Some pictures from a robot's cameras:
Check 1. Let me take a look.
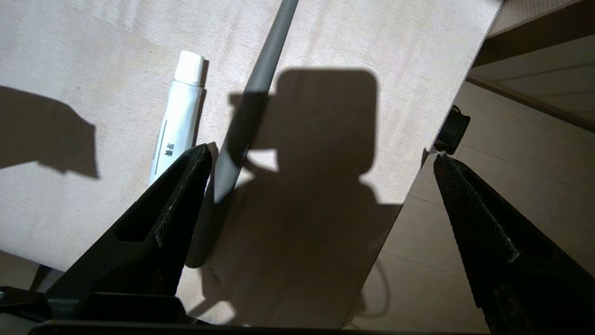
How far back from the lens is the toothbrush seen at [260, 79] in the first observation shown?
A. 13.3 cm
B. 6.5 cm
A
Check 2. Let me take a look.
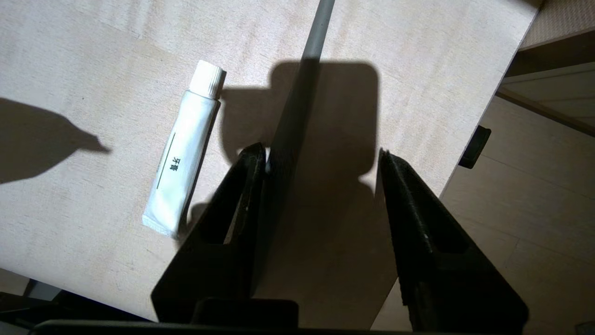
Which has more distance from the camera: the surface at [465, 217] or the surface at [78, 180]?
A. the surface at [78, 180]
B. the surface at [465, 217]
B
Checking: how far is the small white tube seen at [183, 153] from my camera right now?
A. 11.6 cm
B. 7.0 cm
A
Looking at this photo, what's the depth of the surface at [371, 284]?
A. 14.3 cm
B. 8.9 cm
A
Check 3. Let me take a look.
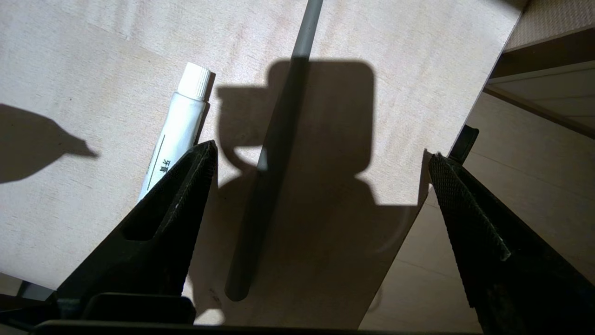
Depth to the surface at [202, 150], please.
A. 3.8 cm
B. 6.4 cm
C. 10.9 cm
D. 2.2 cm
C
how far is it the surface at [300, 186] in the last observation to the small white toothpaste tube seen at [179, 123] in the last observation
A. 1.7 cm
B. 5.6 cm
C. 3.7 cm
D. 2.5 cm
B
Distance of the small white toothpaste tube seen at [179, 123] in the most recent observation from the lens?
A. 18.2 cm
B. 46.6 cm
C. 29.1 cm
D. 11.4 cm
D
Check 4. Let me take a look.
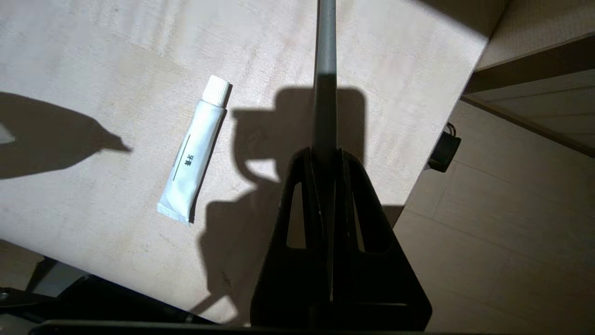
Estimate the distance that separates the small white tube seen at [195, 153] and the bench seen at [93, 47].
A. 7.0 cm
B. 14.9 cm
A
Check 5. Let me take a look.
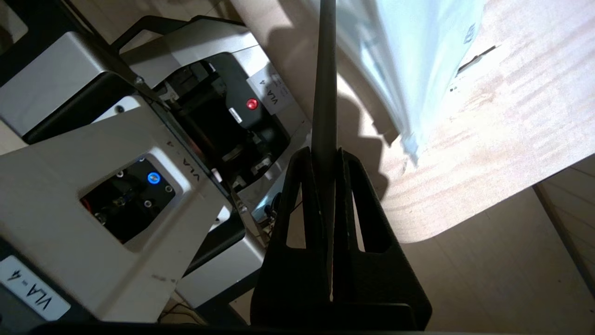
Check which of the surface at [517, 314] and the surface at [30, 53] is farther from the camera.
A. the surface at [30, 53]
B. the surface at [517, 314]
B
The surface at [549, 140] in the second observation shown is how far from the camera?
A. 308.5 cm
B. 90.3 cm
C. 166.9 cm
B
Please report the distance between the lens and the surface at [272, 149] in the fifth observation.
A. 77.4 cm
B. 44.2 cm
A
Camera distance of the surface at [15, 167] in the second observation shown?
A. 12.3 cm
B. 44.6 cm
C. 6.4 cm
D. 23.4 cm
A
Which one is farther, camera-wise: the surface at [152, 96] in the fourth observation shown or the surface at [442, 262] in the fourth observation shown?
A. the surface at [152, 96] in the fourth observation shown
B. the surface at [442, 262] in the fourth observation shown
B
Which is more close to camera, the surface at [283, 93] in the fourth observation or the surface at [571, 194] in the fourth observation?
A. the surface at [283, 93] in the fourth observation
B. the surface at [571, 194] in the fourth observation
A
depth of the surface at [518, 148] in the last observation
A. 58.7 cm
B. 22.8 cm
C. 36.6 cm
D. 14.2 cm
B
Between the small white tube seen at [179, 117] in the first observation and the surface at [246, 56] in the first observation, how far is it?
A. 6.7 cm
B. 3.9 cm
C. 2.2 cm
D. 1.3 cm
B
